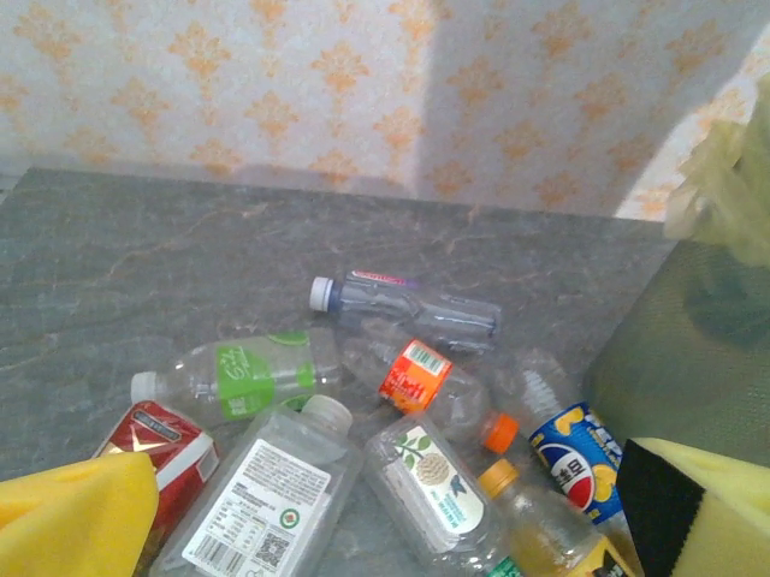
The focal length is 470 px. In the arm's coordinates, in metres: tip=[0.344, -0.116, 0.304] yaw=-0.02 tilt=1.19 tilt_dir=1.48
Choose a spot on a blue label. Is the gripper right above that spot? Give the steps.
Blue label: at (573, 444)
Spot straight below the gripper: below the image
Error right in the image: about 0.182 m
Error up in the image: about 0.117 m
Image right, in the arm's axes = (cos(yaw), sin(yaw)) = (cos(-0.02), sin(-0.02)) = (1.000, -0.020)
Image up, in the arm's axes = (-sin(yaw), cos(yaw)) = (0.020, 1.000)
Move = error right * image right + error up * image up = 0.182 * (1.000, -0.020) + 0.117 * (0.020, 1.000) = (0.184, 0.113) m
Target = tip + move = (0.344, -0.116) + (0.184, 0.113) = (0.528, -0.003) m
Length of the move = sqrt(0.184^2 + 0.113^2) = 0.216 m
Lined up (within 0.02 m)? 0.216 >= 0.02, so no
